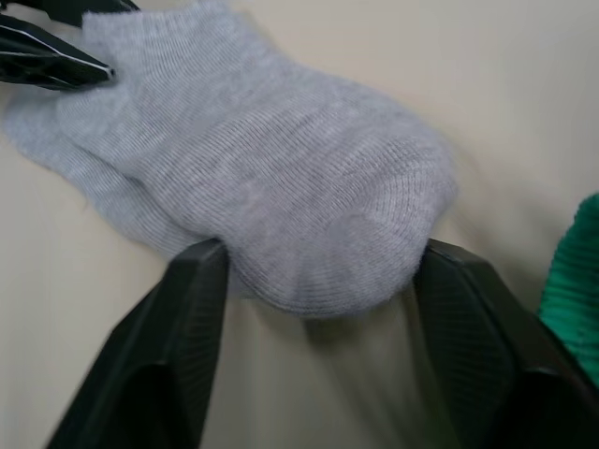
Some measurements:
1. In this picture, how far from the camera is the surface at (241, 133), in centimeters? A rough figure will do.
11 centimeters
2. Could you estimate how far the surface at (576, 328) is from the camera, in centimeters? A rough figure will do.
8 centimeters
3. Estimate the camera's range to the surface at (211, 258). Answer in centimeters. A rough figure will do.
8 centimeters
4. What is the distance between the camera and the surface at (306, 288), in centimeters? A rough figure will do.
10 centimeters
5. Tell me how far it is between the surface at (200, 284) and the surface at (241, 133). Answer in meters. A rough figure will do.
0.06 meters
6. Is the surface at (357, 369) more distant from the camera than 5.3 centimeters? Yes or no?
yes
